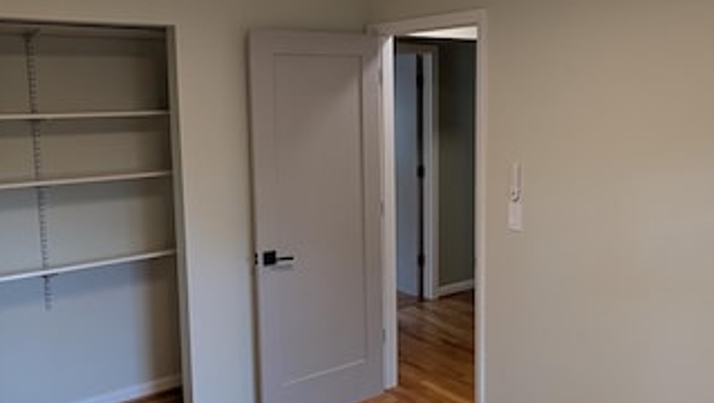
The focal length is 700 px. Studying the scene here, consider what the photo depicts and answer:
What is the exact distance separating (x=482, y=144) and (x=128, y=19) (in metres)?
1.72

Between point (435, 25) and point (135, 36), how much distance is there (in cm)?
163

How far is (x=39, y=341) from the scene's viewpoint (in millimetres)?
3817

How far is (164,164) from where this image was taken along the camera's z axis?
4.02 metres

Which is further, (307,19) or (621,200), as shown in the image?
(307,19)

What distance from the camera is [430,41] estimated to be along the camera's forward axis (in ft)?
18.7

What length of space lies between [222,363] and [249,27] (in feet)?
5.66

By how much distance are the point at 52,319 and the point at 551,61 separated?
289cm

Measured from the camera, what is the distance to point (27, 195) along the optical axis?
3635 mm

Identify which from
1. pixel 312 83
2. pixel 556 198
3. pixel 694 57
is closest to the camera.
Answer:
pixel 694 57

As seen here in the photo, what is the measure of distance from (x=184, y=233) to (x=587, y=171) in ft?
6.30

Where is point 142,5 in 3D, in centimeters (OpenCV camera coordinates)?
(-98, -90, 321)

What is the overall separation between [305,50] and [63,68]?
1248 millimetres

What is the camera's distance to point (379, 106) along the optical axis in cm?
392

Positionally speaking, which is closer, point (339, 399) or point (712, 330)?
point (712, 330)

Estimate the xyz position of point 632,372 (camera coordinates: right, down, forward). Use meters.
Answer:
(1.10, 0.68, 2.78)

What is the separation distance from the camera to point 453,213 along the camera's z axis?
6072 millimetres

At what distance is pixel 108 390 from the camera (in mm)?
4082

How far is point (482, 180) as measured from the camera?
10.9 feet

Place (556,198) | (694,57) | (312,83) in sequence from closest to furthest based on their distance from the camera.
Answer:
(694,57), (556,198), (312,83)

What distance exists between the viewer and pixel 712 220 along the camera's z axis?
2.45 m

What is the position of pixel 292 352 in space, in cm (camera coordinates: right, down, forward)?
(-34, 80, 380)

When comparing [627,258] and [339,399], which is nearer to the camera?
[627,258]
